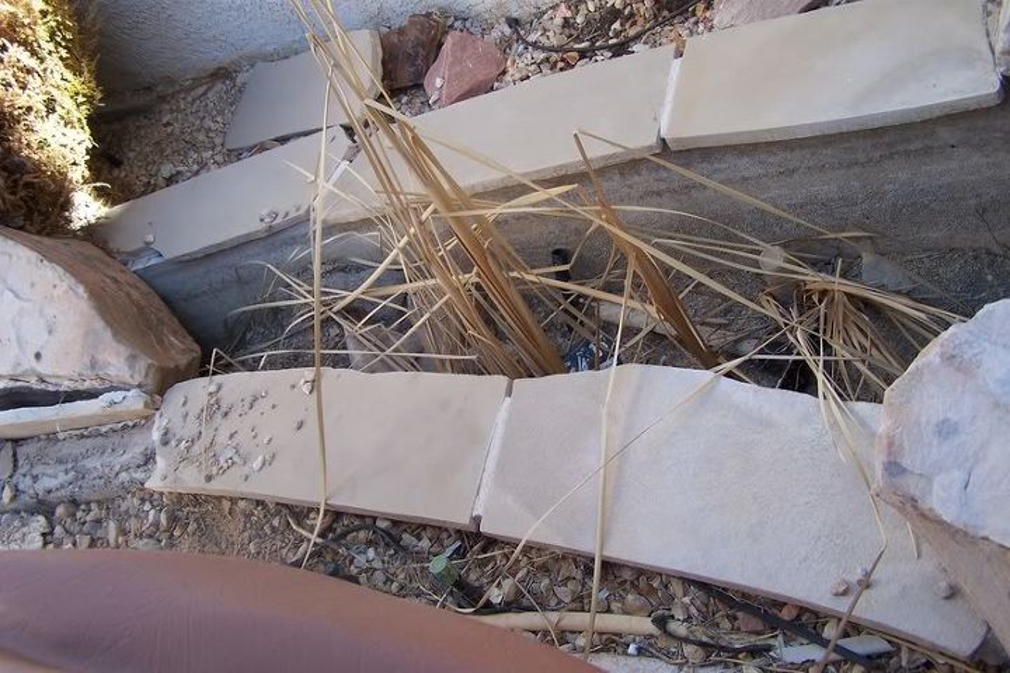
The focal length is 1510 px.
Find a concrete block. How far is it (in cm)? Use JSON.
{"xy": [714, 492], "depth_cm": 132.0}
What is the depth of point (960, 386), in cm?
108.2
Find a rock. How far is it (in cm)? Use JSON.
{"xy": [463, 69], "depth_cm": 185.2}
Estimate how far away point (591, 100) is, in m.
1.580
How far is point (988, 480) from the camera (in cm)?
105.0
